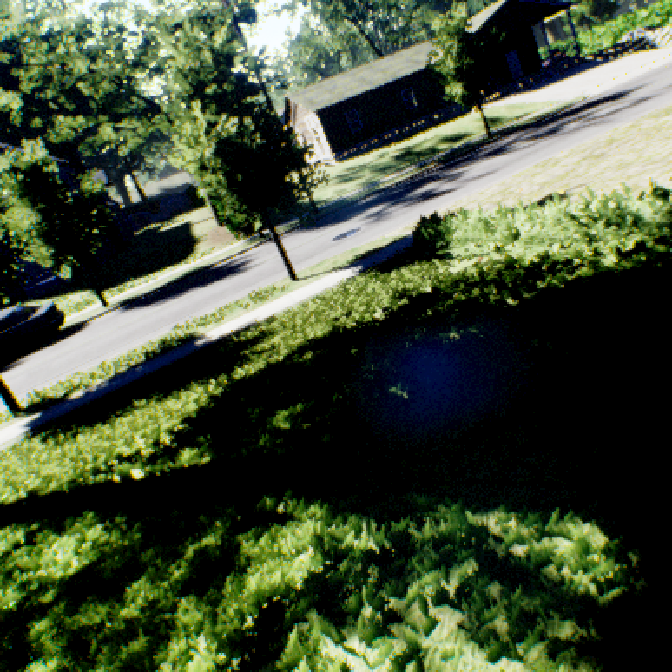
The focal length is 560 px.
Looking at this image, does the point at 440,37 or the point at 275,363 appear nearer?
the point at 275,363

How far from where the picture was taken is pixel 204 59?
13.0m

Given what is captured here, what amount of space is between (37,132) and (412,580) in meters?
85.5

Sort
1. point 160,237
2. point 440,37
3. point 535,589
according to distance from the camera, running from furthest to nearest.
point 160,237, point 440,37, point 535,589

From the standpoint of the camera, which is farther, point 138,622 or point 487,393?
point 487,393

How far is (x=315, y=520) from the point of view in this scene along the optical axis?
3.45 metres

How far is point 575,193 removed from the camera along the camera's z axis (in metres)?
10.8

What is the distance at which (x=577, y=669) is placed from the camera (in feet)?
6.44

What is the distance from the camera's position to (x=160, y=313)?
18486 millimetres

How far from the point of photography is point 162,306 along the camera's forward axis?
19552 millimetres

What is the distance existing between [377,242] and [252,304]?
372 cm

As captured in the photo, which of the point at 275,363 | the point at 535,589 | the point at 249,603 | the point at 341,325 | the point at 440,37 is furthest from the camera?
the point at 440,37

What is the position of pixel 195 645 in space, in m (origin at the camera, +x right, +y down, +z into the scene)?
(-0.66, 1.47, 2.94)

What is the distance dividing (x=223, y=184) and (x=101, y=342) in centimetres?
774

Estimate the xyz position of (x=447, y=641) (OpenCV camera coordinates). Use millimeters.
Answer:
(449, 1189, 2312)

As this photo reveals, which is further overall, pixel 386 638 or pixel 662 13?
pixel 662 13

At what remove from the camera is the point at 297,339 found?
9.06m

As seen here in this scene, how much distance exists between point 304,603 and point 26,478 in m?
6.99

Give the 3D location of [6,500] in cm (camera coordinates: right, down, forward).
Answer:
(-405, 198, 758)

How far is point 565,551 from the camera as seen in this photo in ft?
7.66

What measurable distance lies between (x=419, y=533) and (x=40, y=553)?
12.0 ft

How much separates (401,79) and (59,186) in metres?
29.0

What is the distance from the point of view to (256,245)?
23.9m
